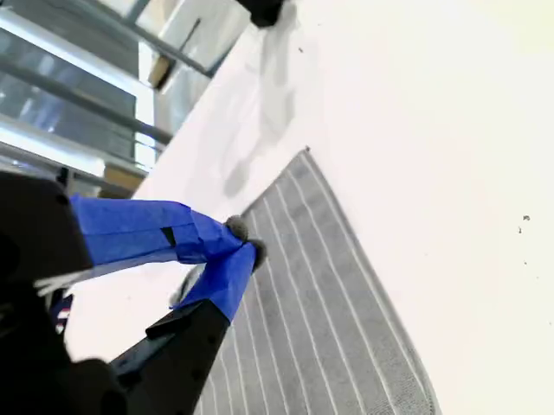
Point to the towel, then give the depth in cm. (320, 320), 31.8 centimeters
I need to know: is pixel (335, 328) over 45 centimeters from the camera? No.
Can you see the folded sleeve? No.
